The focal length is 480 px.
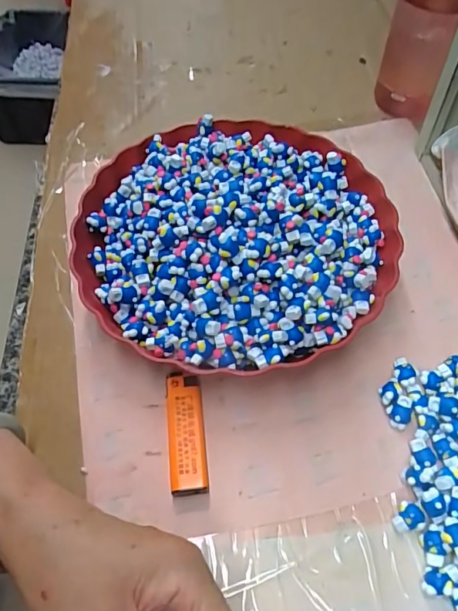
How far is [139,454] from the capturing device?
31.4 centimetres

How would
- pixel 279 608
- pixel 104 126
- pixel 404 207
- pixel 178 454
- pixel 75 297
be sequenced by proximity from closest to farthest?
pixel 279 608, pixel 178 454, pixel 75 297, pixel 404 207, pixel 104 126

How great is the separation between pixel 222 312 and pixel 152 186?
0.408 ft

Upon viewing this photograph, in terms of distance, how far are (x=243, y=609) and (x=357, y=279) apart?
216 mm

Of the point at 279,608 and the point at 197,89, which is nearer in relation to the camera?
the point at 279,608

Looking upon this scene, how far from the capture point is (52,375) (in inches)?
13.71

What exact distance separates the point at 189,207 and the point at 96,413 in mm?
159

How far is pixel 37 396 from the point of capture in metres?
0.34

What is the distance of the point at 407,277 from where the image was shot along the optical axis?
0.39 meters

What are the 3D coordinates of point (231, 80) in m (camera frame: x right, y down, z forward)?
(0.003, -0.272, 0.575)

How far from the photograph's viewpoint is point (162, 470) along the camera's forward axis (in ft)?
1.01

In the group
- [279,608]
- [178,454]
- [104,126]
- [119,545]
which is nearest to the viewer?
[119,545]

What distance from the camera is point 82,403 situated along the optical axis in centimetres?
33.6

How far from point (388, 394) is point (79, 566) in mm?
215

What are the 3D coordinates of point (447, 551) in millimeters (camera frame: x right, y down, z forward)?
(125, 141, 273)

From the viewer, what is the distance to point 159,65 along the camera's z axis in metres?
0.57

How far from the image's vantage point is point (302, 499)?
0.30 metres

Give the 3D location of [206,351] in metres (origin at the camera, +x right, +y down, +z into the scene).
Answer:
(-0.015, 0.030, 0.316)

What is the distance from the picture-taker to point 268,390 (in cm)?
33.7

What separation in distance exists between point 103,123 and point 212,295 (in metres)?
0.32

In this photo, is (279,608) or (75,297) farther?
(75,297)

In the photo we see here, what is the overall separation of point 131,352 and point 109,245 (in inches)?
3.54

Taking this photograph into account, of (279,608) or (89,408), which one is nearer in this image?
(279,608)
